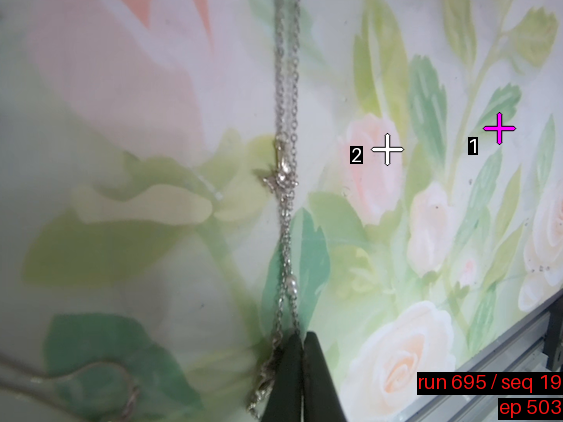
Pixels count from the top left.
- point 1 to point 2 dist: 0.084 metres
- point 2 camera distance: 0.098 metres
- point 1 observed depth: 0.129 metres
